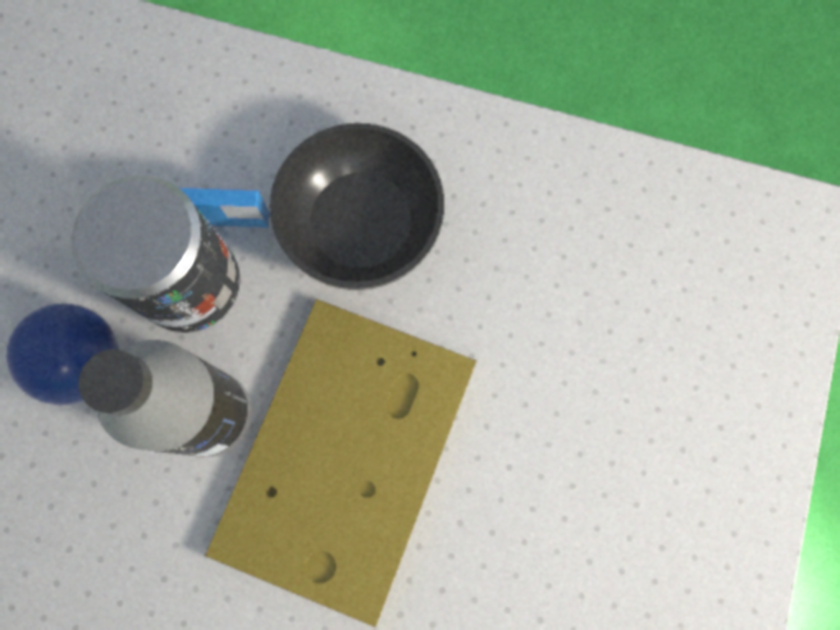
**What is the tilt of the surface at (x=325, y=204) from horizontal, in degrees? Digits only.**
0

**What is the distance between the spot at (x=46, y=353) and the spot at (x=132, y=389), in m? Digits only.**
0.15

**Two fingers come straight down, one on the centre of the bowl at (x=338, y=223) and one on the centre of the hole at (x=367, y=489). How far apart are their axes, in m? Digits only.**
0.19

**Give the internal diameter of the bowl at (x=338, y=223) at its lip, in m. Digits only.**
0.11

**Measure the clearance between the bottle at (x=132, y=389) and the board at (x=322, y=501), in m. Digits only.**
0.01

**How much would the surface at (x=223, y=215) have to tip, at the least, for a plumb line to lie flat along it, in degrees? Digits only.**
0

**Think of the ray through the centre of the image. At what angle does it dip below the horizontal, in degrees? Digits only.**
78

